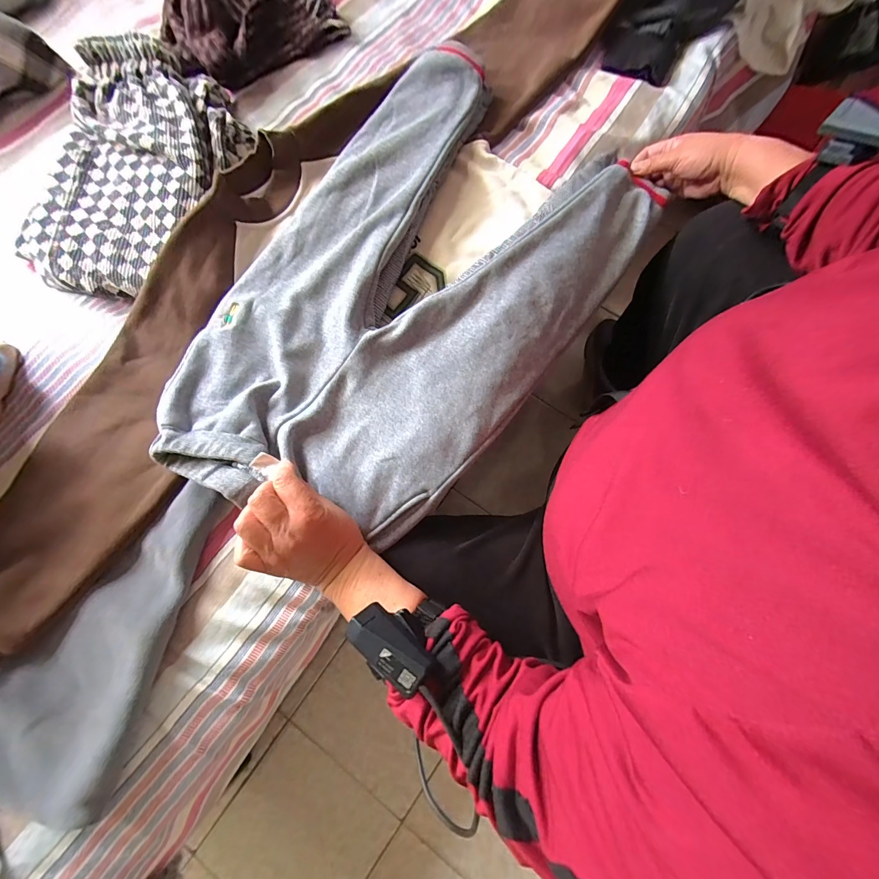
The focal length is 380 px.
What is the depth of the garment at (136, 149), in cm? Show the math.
Edge pixels: (207, 76), (43, 279)
Actual size ≈ 33.5 cm
Apparent size = √((207 − 43)² + (279 − 76)²) = 261 px
Depth = focal length × actual size ÷ apparent size = 380 × 33.5 ÷ 261 = 48.8 cm
